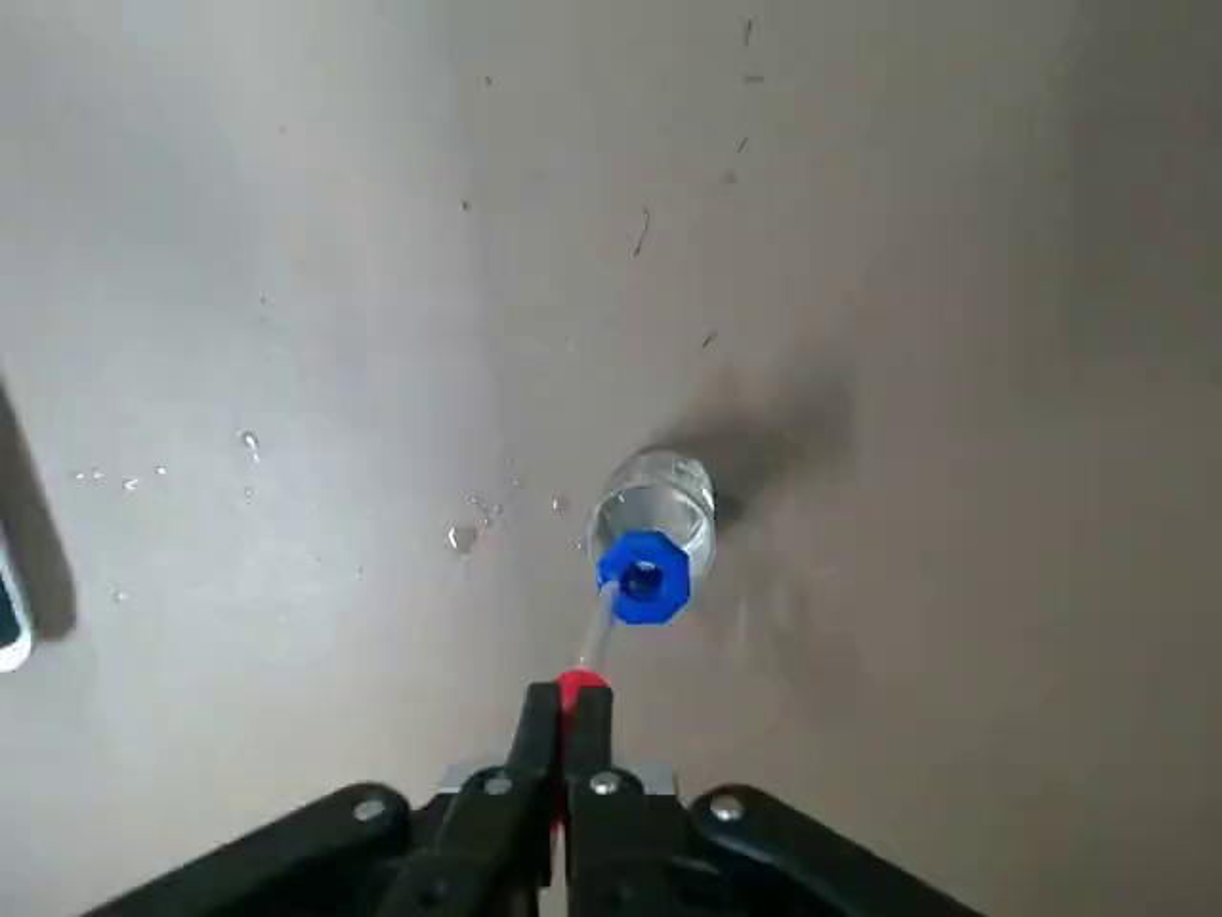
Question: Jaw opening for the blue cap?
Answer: About 34 mm.

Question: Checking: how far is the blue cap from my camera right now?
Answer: The blue cap sits about 277 mm away.

